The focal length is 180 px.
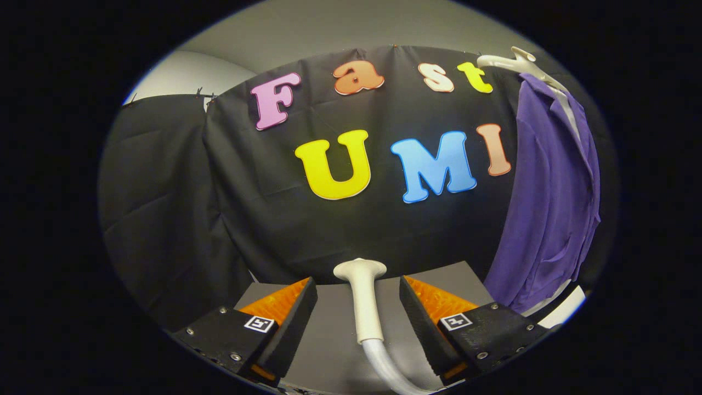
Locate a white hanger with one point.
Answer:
[517,63]

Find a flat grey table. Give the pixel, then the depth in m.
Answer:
[329,329], 0.216 m

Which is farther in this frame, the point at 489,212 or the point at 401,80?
the point at 489,212

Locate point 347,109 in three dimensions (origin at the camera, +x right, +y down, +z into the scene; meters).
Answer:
(-0.033, -0.453, 0.652)

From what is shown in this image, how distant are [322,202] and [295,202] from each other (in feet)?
0.368

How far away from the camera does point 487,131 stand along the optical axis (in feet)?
2.017

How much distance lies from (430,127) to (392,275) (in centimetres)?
79.2

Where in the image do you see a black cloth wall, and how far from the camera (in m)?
(216, 220), 0.626 m

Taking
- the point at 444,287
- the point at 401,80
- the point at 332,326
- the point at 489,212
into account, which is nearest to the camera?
the point at 332,326

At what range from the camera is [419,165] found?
0.693 m

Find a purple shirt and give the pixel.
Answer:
(548,208)

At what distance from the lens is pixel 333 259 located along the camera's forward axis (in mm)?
766

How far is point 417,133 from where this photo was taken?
0.663m

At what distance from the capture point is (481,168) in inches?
26.37

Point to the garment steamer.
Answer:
[362, 302]

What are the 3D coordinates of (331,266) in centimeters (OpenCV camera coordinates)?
(-11.1, 32.6, 77.2)

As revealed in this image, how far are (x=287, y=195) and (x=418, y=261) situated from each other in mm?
681

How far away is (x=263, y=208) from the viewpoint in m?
0.695

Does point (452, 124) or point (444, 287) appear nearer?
point (444, 287)

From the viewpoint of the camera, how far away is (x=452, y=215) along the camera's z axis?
72.6 centimetres

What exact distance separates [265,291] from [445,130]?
916mm

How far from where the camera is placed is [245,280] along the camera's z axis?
2.211ft
